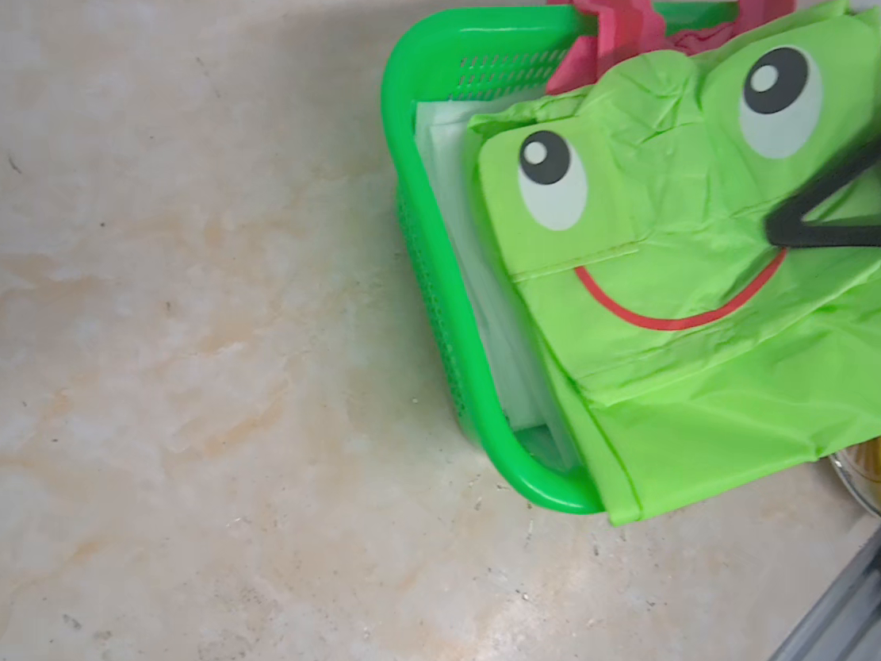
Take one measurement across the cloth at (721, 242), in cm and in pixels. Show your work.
Real size ≈ 21.0 cm
Edge pixels: (655, 52), (798, 462)
Apparent size = sqrt((798 - 655)^2 + (462 - 52)^2) = 434 px
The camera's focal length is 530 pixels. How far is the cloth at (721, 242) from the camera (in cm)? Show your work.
Distance from the camera = focal length * real size / apparent size = 530 * 21.0 / 434 = 25.6 cm
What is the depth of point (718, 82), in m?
0.28
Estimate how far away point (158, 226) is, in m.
0.31
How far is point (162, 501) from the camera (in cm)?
28.9
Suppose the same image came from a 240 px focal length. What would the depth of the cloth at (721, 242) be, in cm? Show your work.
Distance from the camera = focal length * real size / apparent size = 240 * 21.0 / 434 = 11.6 cm
